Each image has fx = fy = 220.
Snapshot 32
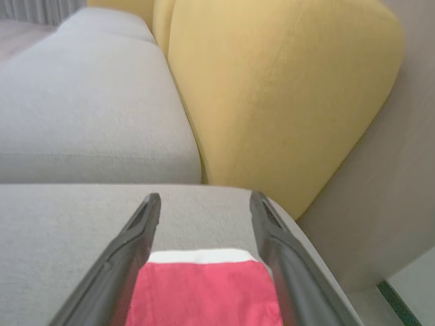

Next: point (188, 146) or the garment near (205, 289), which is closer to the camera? Of the garment near (205, 289) and point (188, 146), the one nearer the lens is the garment near (205, 289).
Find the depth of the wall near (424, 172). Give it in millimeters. The camera sees the wall near (424, 172) at a depth of 431 mm.
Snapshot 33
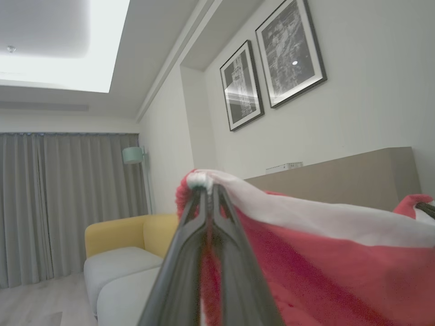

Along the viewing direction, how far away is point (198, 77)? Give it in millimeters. Looking through the camera, point (198, 77) is about 2408 mm away.
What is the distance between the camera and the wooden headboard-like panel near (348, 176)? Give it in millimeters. The wooden headboard-like panel near (348, 176) is at a depth of 944 mm.
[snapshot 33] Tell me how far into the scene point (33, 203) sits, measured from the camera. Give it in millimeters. From the lens, point (33, 203) is about 2890 mm away.
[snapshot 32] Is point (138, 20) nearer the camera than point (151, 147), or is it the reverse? Comparing point (138, 20) and point (151, 147), the smaller distance from the camera belongs to point (151, 147).
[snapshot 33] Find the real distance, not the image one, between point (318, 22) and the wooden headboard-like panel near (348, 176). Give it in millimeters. Measured in 3D, the distance from point (318, 22) to the wooden headboard-like panel near (348, 176) is 960 mm.
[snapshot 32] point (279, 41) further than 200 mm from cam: yes
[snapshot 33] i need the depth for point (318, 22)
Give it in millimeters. Point (318, 22) has a depth from the camera of 1327 mm.
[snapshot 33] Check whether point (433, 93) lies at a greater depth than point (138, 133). no
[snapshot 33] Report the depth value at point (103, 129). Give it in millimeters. In camera coordinates, point (103, 129) has a depth of 3615 mm.
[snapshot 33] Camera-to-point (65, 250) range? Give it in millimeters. The depth at point (65, 250) is 2945 mm.
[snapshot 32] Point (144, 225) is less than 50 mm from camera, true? no
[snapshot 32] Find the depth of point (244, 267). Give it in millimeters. The estimated depth of point (244, 267) from the camera is 223 mm.
